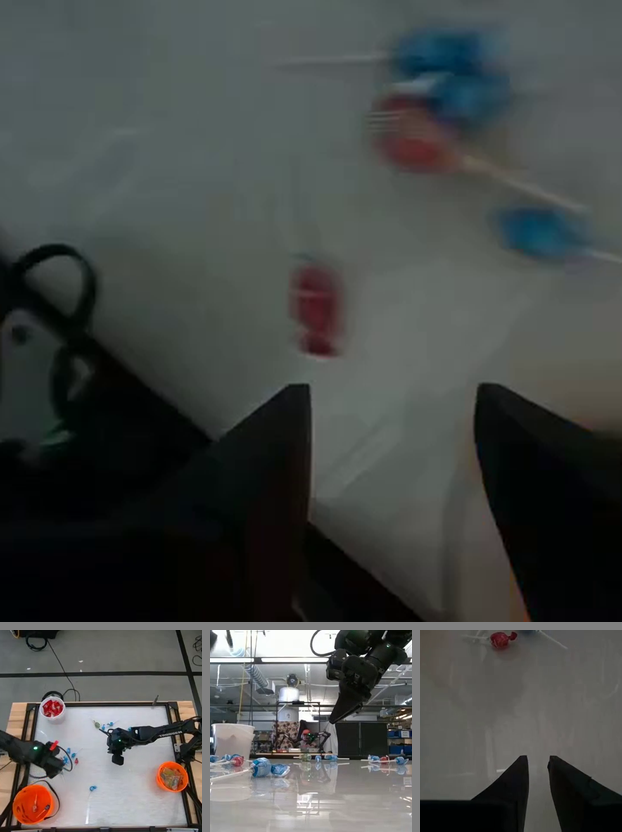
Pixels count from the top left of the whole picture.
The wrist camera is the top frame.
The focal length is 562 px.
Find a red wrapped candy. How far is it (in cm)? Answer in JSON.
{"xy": [315, 309], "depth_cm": 26.7}
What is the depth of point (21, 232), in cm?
28.6
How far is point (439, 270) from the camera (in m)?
0.250
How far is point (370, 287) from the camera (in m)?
0.259
